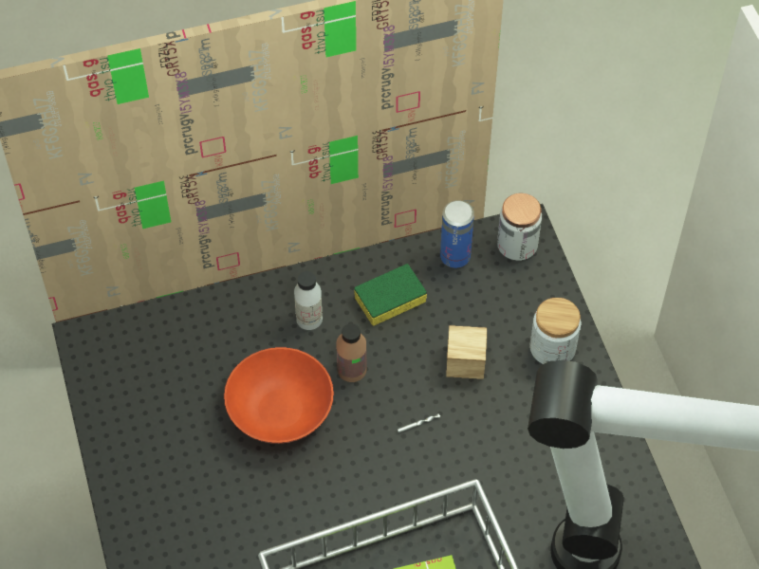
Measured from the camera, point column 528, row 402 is 2.76 m away.
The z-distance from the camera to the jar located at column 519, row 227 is 2.83 m.
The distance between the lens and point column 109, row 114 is 2.89 m.
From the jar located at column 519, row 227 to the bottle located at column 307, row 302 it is 0.38 m.
